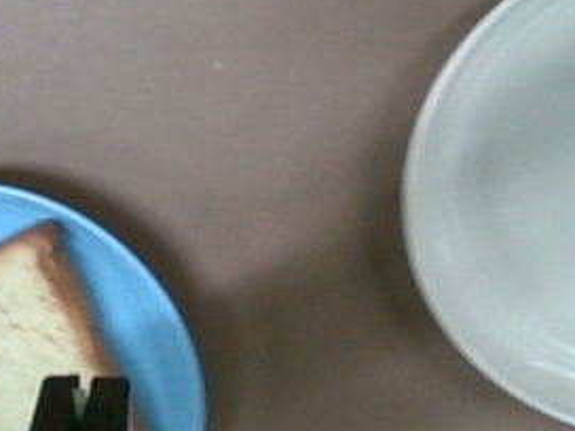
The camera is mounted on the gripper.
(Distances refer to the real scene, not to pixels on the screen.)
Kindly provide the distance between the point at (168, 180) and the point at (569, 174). Approximately 6.4 in
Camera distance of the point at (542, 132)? Approximately 13.1 in
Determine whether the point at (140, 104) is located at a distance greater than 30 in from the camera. No
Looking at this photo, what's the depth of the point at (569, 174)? Approximately 13.4 in
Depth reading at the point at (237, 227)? Approximately 14.3 in
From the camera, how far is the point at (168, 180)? Approximately 14.1 in
